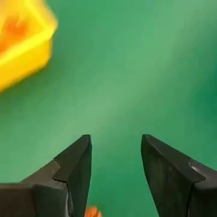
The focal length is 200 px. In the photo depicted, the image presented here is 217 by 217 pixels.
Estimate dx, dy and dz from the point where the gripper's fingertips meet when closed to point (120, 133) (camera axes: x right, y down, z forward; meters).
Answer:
(0.008, 0.005, 0.085)

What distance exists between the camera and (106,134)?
192 mm

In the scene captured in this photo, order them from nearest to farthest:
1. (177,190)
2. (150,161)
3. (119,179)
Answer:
(177,190)
(150,161)
(119,179)

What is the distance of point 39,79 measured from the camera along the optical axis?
0.659 ft

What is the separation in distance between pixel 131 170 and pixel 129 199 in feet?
0.083

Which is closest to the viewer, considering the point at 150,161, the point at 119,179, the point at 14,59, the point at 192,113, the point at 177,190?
the point at 177,190

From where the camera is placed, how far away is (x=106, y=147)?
0.188 meters

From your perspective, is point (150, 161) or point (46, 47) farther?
point (46, 47)

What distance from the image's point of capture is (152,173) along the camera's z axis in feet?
0.291

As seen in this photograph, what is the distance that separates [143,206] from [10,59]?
0.560 feet

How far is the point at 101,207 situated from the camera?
0.564 ft

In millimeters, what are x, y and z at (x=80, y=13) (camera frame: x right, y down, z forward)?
(-34, -115, 235)

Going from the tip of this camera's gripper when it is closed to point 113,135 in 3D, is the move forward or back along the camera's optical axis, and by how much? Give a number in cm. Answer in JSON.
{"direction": "forward", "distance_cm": 8.3}

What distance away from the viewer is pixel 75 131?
7.45 inches

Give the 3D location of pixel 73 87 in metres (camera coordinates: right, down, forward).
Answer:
(-0.037, -0.022, 0.203)

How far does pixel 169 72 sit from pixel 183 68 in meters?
0.018

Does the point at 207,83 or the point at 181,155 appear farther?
the point at 207,83

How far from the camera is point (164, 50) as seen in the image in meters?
0.234

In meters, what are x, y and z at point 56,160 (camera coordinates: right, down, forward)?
(-0.020, 0.020, 0.073)

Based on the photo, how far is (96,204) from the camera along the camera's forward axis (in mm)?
172

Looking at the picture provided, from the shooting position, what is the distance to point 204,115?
0.213m

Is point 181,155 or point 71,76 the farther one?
point 71,76

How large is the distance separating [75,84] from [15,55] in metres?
0.067

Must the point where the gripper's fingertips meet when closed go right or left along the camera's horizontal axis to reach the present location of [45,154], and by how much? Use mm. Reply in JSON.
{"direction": "left", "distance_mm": 63}

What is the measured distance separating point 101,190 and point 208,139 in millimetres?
120

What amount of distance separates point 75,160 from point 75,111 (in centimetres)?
12.5

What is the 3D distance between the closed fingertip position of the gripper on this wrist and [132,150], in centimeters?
8.6
